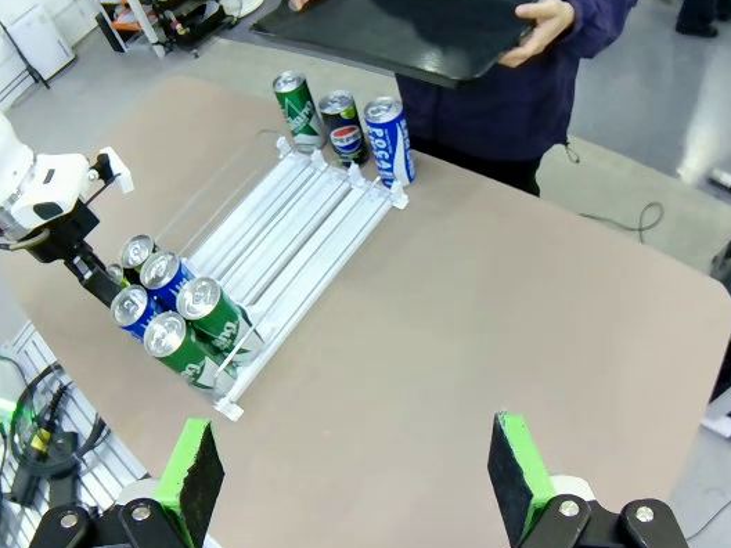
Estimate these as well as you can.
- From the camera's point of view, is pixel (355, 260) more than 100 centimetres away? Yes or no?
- no
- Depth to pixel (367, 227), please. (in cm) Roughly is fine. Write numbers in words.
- sixty-eight centimetres
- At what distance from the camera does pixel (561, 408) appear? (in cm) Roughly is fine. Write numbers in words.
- fifty-one centimetres
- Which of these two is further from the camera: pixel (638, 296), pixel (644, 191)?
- pixel (644, 191)
